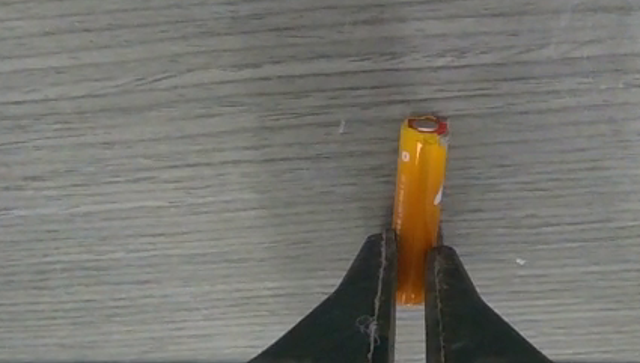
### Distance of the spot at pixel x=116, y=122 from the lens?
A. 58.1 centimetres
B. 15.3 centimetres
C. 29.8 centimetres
B. 15.3 centimetres

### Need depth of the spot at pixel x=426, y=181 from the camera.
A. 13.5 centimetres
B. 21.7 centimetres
A. 13.5 centimetres

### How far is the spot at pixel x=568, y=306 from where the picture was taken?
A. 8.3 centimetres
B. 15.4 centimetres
B. 15.4 centimetres

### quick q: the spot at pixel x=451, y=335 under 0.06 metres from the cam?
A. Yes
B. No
B. No

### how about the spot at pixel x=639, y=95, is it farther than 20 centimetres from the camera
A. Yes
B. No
B. No

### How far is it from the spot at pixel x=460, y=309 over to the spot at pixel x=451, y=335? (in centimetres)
1.1 centimetres

